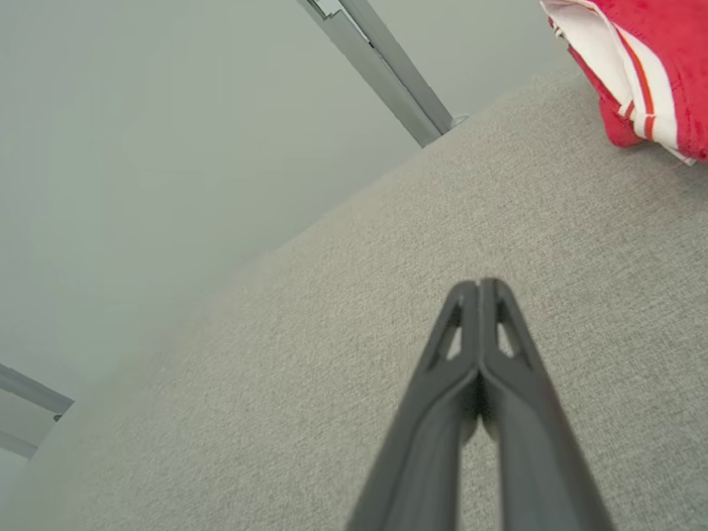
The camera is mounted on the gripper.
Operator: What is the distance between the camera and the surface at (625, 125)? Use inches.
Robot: about 8.8 in
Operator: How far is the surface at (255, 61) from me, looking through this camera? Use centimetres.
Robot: about 71.9 cm
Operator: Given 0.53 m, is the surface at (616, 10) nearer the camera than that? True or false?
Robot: true
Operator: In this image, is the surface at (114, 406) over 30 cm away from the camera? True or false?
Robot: true
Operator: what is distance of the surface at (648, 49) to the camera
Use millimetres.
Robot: about 206 mm
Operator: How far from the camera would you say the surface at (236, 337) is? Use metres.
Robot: about 0.436 m
